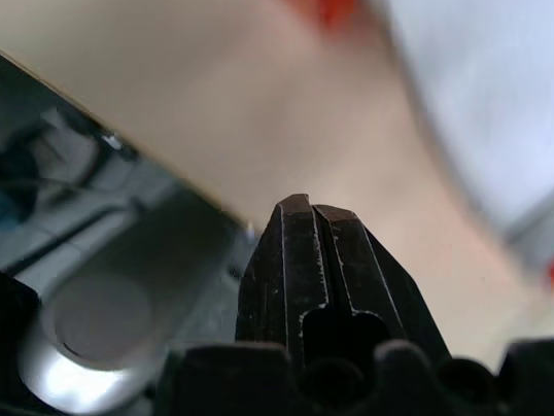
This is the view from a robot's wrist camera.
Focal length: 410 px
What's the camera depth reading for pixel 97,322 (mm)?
The distance from the camera to pixel 97,322 is 269 mm.
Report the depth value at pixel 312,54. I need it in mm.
In this image, the depth of pixel 312,54 is roughly 163 mm.
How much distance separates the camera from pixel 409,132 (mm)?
From the lens, pixel 409,132 is about 166 mm away.
